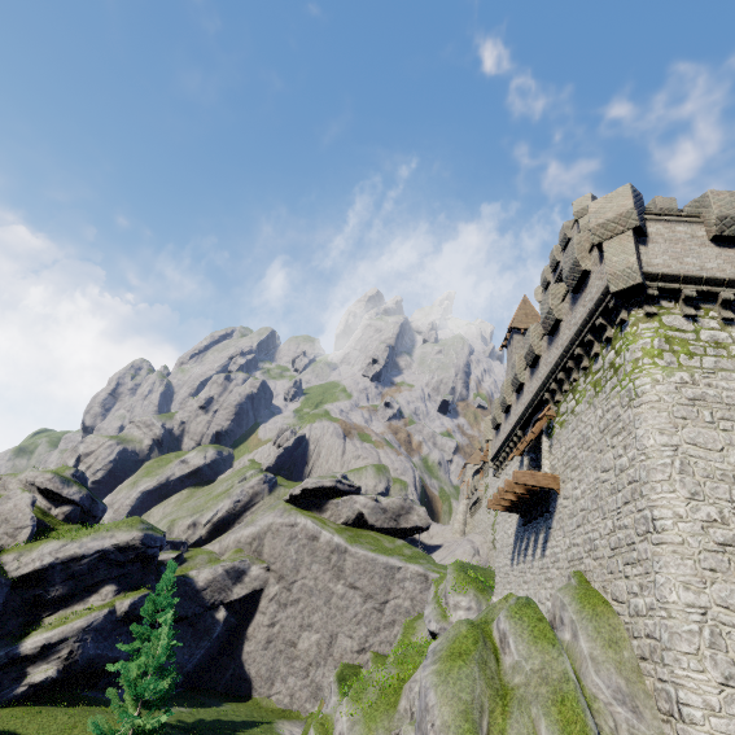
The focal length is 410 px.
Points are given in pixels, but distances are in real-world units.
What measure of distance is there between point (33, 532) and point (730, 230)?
49.0m

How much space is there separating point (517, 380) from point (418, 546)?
46.0 meters

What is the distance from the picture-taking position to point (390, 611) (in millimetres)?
39916

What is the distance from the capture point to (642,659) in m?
9.91

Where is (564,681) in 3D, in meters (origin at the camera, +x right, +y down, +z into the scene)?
(4.21, 6.72, 8.89)

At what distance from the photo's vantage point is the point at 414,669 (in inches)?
863

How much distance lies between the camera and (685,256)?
1304 cm

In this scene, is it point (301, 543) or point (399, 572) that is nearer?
point (399, 572)

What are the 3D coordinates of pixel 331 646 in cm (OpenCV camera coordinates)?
(-357, 2728, 4027)

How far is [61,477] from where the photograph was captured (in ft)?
137

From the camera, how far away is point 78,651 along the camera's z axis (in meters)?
30.9

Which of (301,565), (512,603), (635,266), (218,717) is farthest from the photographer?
(301,565)

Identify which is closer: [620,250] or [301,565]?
[620,250]

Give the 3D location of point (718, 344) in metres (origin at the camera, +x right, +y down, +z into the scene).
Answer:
(9.95, -0.64, 11.91)

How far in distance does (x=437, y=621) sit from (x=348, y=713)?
9.23m

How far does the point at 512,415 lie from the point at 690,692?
17.3 metres

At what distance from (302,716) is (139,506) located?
145 feet

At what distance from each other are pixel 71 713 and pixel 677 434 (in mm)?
40782

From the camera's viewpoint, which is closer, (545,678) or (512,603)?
(545,678)

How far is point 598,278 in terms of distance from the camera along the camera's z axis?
567 inches

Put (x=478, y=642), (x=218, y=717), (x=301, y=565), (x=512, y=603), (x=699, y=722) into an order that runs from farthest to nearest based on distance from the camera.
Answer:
(x=301, y=565) → (x=218, y=717) → (x=512, y=603) → (x=478, y=642) → (x=699, y=722)

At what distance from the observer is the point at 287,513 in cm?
5056

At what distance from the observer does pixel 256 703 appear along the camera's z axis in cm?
4010
